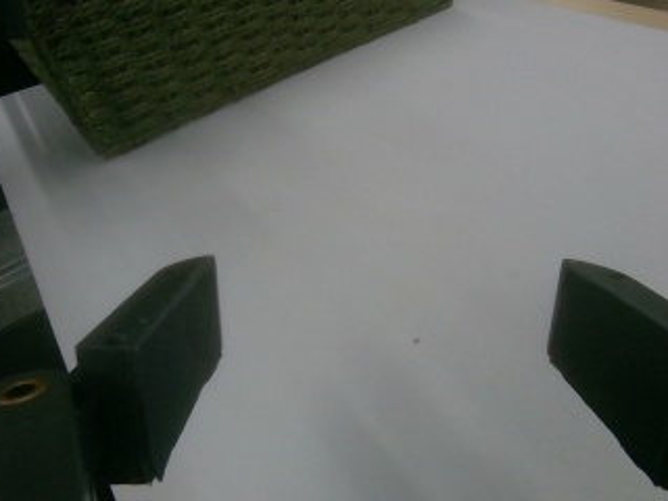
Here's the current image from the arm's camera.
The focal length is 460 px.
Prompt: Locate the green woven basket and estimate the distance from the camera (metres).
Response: (218,63), 0.349 m

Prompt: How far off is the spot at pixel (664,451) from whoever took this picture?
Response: 0.070 m

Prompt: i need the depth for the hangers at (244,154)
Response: not in this picture

